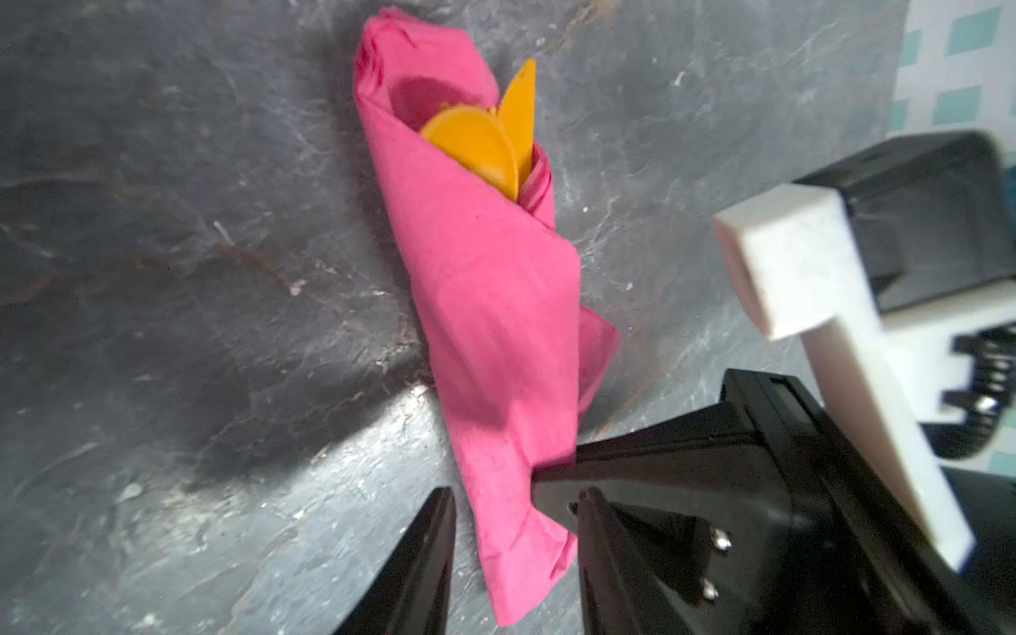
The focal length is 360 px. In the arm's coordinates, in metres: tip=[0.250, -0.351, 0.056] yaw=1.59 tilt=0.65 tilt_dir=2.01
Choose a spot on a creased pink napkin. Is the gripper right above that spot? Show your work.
Creased pink napkin: at (524, 349)
Where the gripper would land: (456, 450)
Gap right in the image ~ 0.018 m
Gap up in the image ~ 0.034 m
Image right, in the arm's axes = (cos(yaw), sin(yaw)) = (cos(1.59), sin(1.59)) = (-0.019, 1.000)
Image up, in the arm's axes = (-sin(yaw), cos(yaw)) = (-1.000, -0.019)
Move = gap right * image right + gap up * image up = 0.018 * (-0.019, 1.000) + 0.034 * (-1.000, -0.019) = (-0.034, 0.017) m
Goal = tip + move = (0.250, -0.351) + (-0.034, 0.017) = (0.216, -0.334) m
Length of the move = sqrt((-0.034)**2 + 0.017**2) = 0.038 m
Lined up (within 0.02 m)? 0.038 >= 0.02, so no
